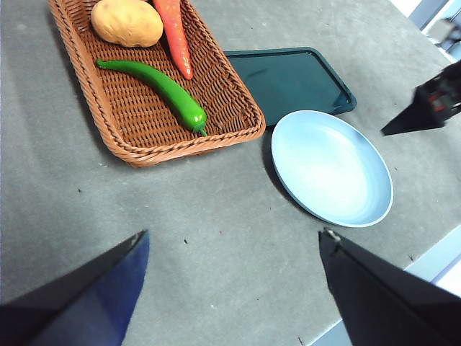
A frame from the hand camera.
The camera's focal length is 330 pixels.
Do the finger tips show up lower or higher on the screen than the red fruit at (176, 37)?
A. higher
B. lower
B. lower
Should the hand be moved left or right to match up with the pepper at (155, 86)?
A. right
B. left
B. left
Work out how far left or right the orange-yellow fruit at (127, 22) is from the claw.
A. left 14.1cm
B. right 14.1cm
A. left 14.1cm
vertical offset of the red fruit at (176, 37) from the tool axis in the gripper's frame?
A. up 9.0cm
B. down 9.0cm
A. up 9.0cm
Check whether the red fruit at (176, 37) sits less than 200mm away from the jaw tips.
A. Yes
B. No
B. No
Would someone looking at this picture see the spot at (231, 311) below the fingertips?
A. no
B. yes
B. yes
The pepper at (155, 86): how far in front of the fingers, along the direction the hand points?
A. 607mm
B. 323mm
B. 323mm
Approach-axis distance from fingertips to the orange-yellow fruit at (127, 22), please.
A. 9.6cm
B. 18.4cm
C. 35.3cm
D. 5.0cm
C. 35.3cm
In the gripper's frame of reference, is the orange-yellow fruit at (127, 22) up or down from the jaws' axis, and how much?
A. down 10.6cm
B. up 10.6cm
B. up 10.6cm
